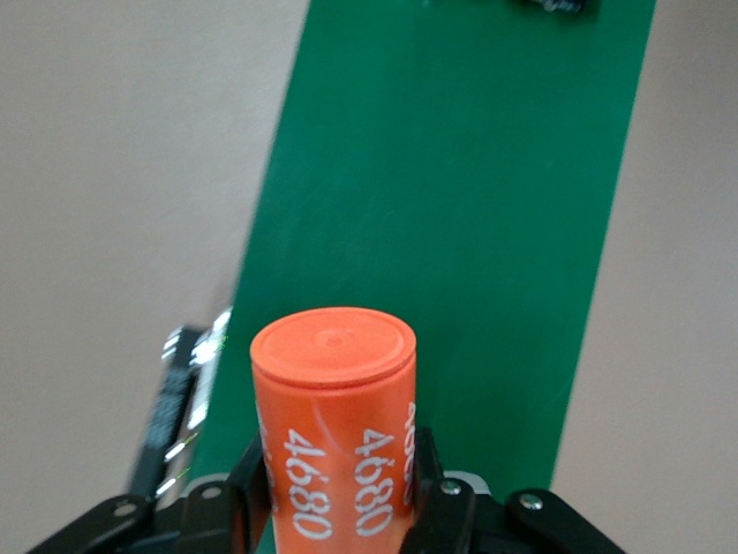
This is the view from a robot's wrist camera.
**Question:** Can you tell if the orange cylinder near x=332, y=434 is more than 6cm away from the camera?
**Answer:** yes

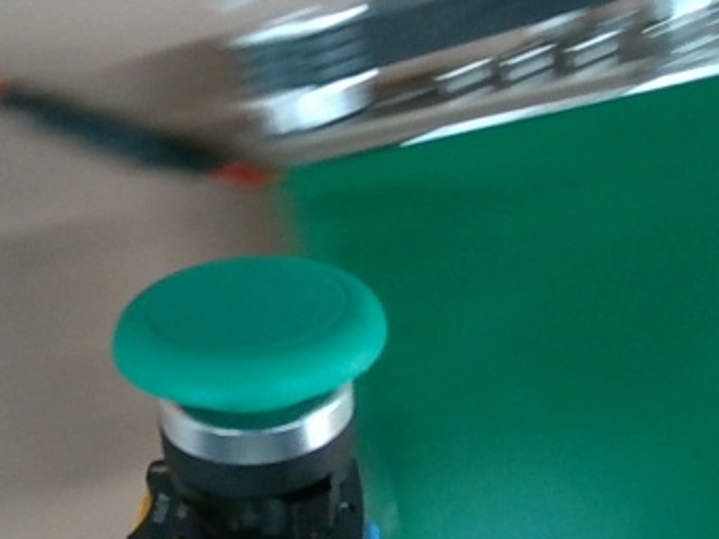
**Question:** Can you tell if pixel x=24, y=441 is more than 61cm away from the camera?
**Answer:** no

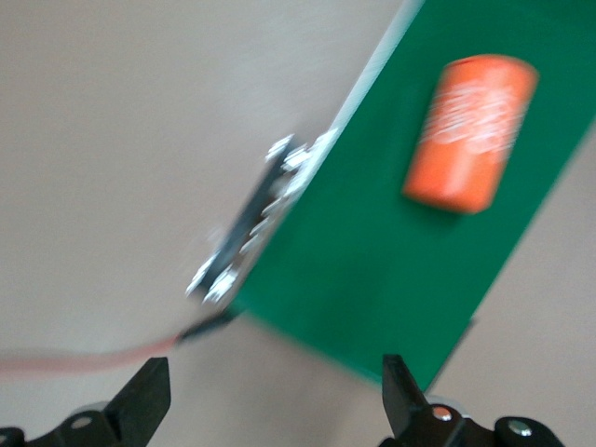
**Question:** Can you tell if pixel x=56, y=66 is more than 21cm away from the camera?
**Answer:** yes

